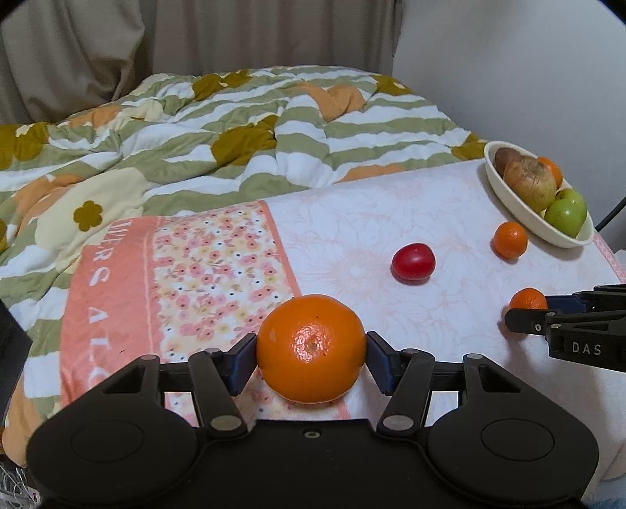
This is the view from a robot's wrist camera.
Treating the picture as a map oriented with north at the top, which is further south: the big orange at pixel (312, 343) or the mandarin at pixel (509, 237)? the big orange
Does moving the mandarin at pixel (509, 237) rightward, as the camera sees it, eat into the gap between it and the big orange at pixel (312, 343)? no
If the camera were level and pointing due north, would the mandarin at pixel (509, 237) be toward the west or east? east
